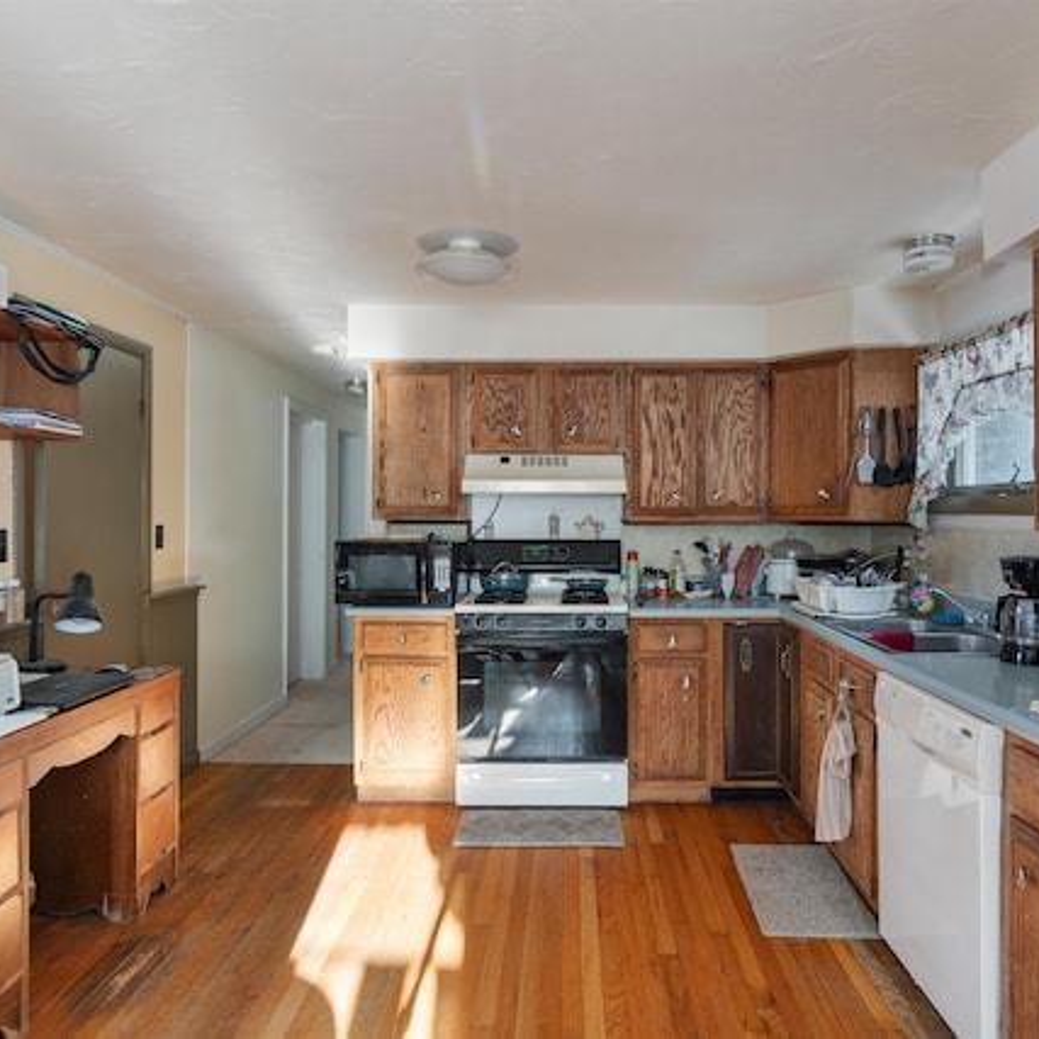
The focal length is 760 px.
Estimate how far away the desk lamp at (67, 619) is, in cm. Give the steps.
Edges: (27, 660), (102, 614)
Actual size ≈ 25.8 cm
Size in the image = √((102 − 27)² + (660 − 614)²) = 88 px
Distance from the camera = focal length × actual size ÷ size in the image = 760 × 25.8 ÷ 88 = 222.8 cm
